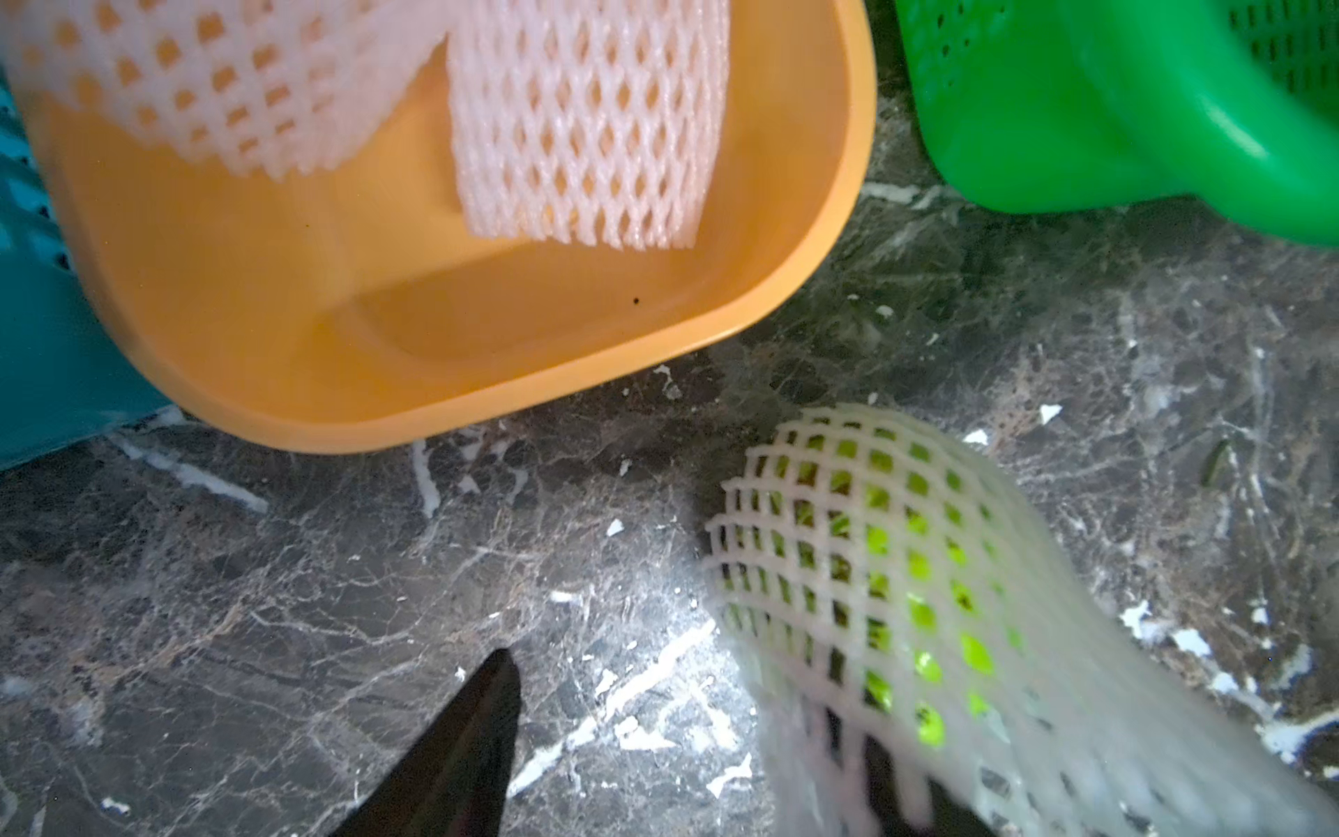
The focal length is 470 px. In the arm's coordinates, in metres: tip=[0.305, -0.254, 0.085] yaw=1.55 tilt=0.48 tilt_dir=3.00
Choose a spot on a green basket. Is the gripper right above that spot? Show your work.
Green basket: at (1011, 65)
Spot straight below the gripper: (645, 561)
Error right in the picture: about 0.082 m
Error up in the picture: about 0.125 m
Picture right, in the arm's axes = (cos(yaw), sin(yaw)) = (cos(1.55), sin(1.55)) = (0.021, 1.000)
Picture up, in the arm's axes = (-sin(yaw), cos(yaw)) = (-1.000, 0.021)
Move = error right * picture right + error up * picture up = 0.082 * (0.021, 1.000) + 0.125 * (-1.000, 0.021) = (-0.123, 0.085) m
Target = tip + move = (0.305, -0.254) + (-0.123, 0.085) = (0.182, -0.169) m
Length of the move = sqrt((-0.123)^2 + 0.085^2) = 0.150 m
Lined up (within 0.02 m)? 0.150 >= 0.02, so no
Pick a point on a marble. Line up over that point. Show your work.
Marble: at (239, 640)
Spot straight below the gripper: (645, 561)
Error right in the picture: about -0.138 m
Error up in the picture: about -0.023 m
Picture right, in the arm's axes = (cos(yaw), sin(yaw)) = (cos(1.55), sin(1.55)) = (0.021, 1.000)
Picture up, in the arm's axes = (-sin(yaw), cos(yaw)) = (-1.000, 0.021)
Move = error right * picture right + error up * picture up = -0.138 * (0.021, 1.000) + (-0.023) * (-1.000, 0.021) = (0.020, -0.138) m
Target = tip + move = (0.305, -0.254) + (0.020, -0.138) = (0.325, -0.392) m
Length of the move = sqrt(0.020^2 + (-0.138)^2) = 0.139 m
Already lined up (within 0.02 m)? 0.139 >= 0.02, so no
